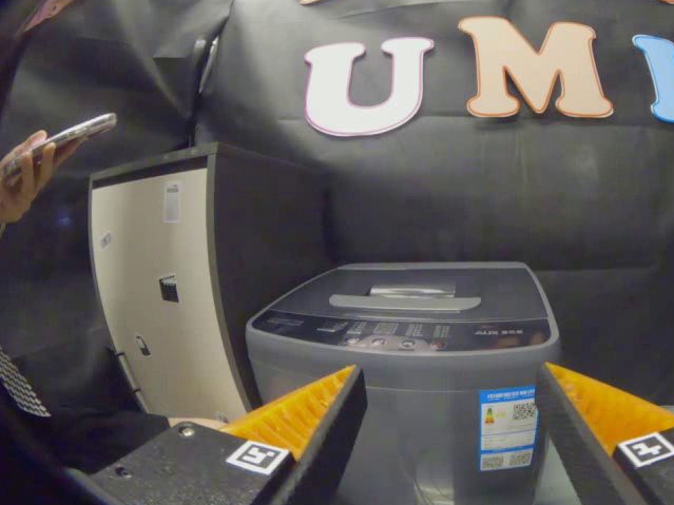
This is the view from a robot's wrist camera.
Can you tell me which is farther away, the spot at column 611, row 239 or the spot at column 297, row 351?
spot at column 611, row 239
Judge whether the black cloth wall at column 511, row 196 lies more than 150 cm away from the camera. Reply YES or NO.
NO.
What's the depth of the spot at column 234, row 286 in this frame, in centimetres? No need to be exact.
45
